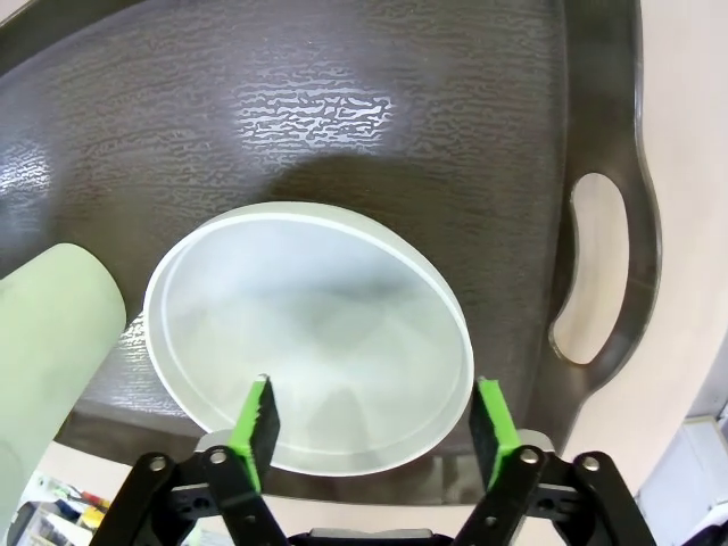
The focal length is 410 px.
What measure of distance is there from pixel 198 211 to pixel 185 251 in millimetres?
48

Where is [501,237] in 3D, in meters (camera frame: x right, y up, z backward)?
(0.054, 0.018, -0.158)

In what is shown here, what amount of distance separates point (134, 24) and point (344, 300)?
148 mm

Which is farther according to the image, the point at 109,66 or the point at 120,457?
the point at 120,457

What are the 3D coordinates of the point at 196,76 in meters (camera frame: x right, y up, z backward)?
(-0.065, 0.079, -0.137)

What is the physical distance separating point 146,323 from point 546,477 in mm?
134

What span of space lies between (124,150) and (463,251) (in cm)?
15.2

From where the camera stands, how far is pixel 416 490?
8.72 inches

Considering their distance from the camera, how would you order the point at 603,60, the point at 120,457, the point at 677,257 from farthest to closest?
the point at 120,457 > the point at 677,257 > the point at 603,60

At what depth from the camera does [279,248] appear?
0.16 metres

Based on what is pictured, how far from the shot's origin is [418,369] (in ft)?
0.52

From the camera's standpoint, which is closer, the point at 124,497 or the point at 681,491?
the point at 124,497

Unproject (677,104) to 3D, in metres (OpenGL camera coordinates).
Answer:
(0.126, 0.072, -0.122)

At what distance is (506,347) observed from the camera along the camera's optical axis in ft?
0.61

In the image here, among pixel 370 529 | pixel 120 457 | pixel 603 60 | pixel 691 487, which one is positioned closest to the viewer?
pixel 603 60

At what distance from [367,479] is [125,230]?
0.19 m

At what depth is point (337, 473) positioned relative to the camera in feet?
0.51

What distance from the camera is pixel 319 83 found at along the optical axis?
5.36 inches

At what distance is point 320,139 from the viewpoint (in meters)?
0.15

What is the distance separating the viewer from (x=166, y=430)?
255 millimetres

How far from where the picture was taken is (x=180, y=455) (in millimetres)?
248

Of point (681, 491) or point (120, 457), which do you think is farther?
point (681, 491)

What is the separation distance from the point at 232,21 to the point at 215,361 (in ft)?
0.44
